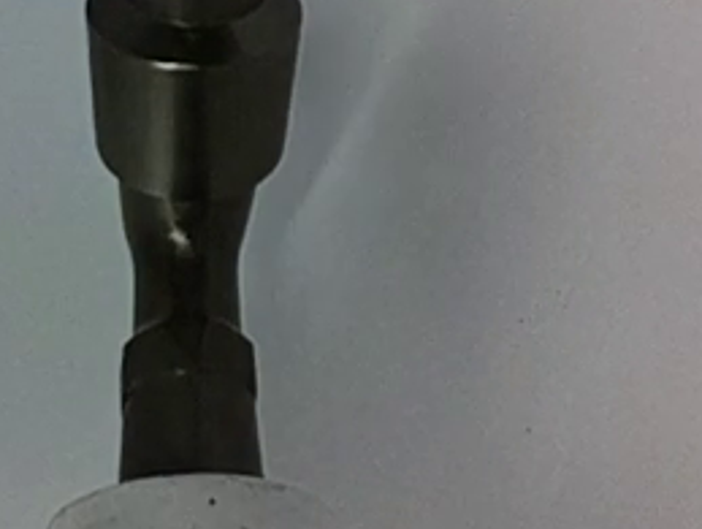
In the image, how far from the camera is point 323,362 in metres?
0.20

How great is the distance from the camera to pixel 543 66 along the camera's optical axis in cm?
24.3

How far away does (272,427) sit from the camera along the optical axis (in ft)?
0.65

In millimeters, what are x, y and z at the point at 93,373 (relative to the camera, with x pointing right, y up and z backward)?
(-55, -24, -194)

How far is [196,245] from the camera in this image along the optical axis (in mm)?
137

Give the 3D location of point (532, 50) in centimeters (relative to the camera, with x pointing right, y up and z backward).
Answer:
(5.0, 5.6, -24.4)

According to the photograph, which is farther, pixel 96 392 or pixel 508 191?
pixel 508 191

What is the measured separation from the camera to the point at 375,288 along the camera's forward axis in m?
0.21

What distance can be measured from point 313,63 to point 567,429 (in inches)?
4.26

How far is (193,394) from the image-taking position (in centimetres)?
12.5

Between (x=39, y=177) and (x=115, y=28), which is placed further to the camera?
(x=39, y=177)

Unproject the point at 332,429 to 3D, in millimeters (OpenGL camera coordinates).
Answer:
(-4, -35, -199)

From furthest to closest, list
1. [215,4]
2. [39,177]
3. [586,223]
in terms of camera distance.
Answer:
1. [586,223]
2. [39,177]
3. [215,4]

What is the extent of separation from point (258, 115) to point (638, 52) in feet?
0.52

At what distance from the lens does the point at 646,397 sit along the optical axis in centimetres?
21.4

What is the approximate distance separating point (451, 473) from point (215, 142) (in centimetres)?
10.5

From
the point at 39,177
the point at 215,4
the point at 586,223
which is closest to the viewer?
the point at 215,4

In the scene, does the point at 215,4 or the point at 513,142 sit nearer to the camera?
the point at 215,4

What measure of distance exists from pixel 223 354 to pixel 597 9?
17.2 cm

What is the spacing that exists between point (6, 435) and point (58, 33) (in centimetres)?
10.2

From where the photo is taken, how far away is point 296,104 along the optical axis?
227 millimetres

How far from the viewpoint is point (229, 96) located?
0.401ft

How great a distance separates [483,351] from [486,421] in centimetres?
1.6
